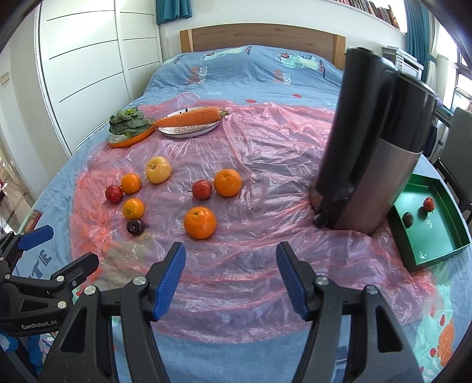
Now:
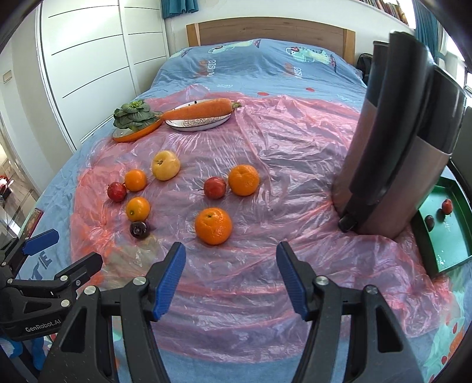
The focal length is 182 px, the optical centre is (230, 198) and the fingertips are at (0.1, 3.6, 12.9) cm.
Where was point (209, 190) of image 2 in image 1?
[196, 191]
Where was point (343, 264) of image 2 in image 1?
[317, 255]
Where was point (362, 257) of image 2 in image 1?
[336, 250]
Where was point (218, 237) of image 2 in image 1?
[203, 231]
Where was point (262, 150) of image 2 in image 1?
[246, 156]
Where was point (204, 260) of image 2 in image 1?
[192, 252]
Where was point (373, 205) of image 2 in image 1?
[341, 202]
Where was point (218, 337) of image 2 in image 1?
[203, 319]
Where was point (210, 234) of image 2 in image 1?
[197, 229]
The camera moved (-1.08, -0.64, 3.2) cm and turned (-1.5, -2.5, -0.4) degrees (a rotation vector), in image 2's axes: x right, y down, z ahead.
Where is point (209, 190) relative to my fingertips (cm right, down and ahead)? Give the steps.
In image 1: (196, 191)
Lens distortion: small
With the camera's turn undone = (196, 191) rotated by (1.5, 2.5, 0.4) degrees = (204, 186)
Shift in x = 204 − 209 = -5 px, too small to triangulate
Depth by eye ≈ 25.1 cm
Right of the camera = (x − centre x) × depth ÷ focal length = (209 − 230) × 25.1 ÷ 182 = -2.9 cm
Down from the camera = (y − centre y) × depth ÷ focal length = (190 − 198) × 25.1 ÷ 182 = -1.1 cm
Offset = (right, down, depth) − fingertips = (-2.9, -1.1, 25.1) − (0.1, 3.6, 12.9) = (-3.0, -4.7, 12.2) cm
Would closing now pinch that exact spot? no
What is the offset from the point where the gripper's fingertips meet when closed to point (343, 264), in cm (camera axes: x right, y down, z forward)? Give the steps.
In image 1: (317, 255)
Lens distortion: too large to triangulate
Depth by eye ≈ 16.4 cm
Right of the camera ≈ 12.6 cm
Down from the camera ≈ 7.4 cm
Offset = (right, down, depth) − fingertips = (12.6, 7.4, 16.4) − (0.1, 3.6, 12.9) = (12.5, 3.8, 3.5) cm
Would closing now pinch that exact spot? no
